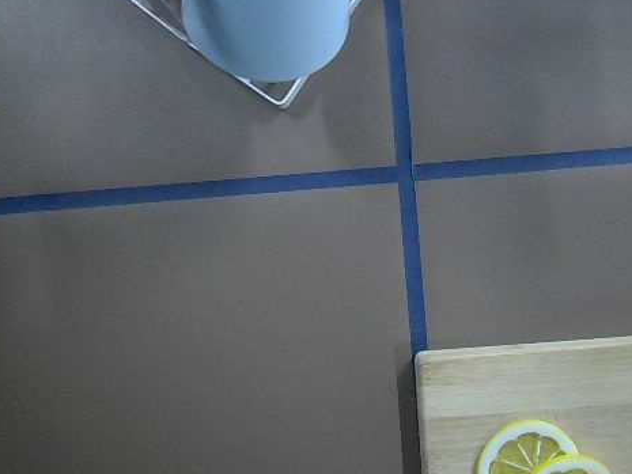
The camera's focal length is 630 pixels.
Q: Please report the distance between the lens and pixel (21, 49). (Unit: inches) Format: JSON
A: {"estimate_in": 15.3}
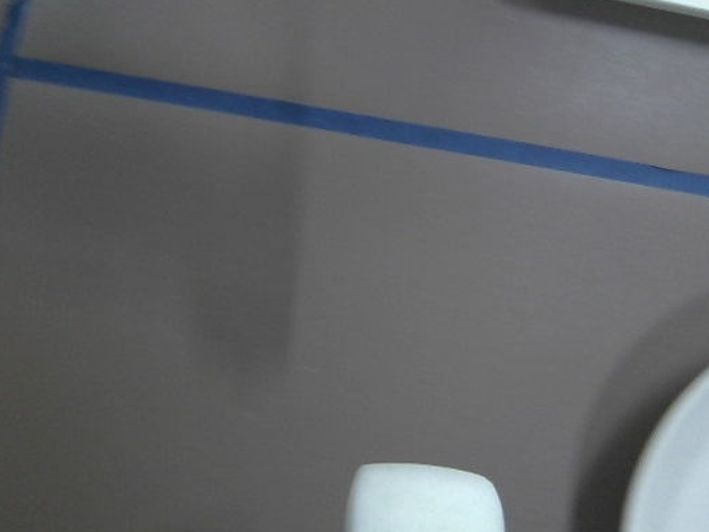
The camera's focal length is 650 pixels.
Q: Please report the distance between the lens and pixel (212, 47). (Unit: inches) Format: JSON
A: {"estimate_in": 11.4}
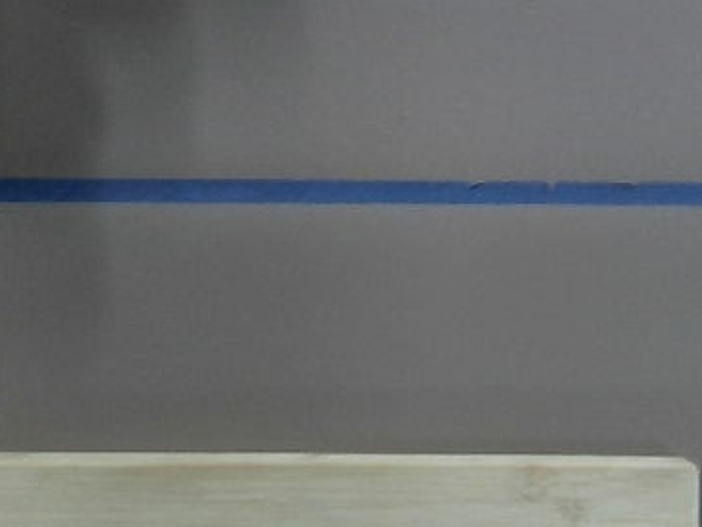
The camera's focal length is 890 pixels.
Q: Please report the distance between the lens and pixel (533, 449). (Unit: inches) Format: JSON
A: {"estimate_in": 14.4}
